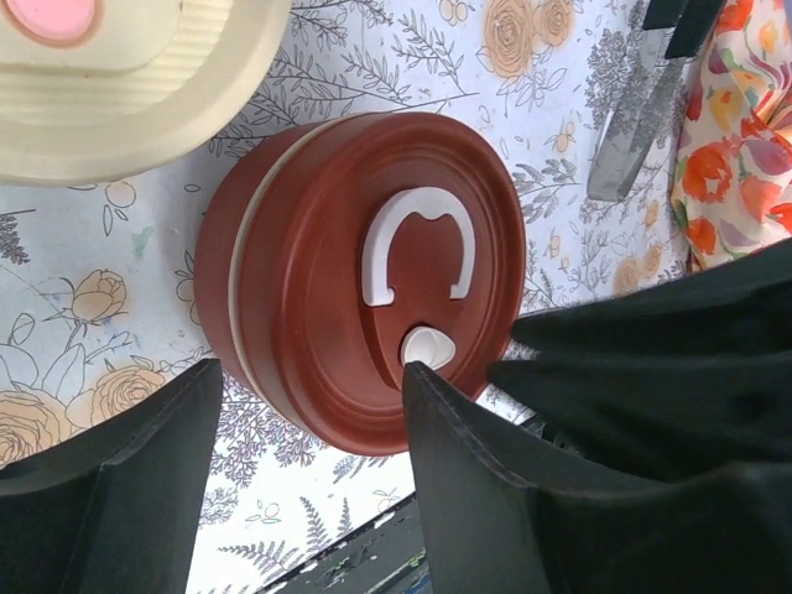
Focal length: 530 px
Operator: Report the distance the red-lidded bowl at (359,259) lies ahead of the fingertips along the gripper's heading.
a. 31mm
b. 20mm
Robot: a
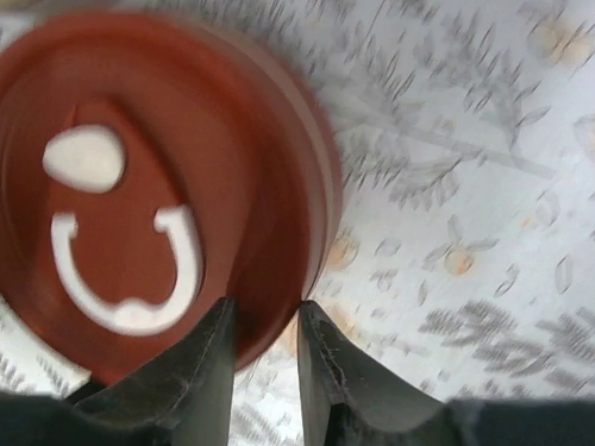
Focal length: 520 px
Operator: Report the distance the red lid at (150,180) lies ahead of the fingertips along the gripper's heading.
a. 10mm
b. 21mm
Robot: b
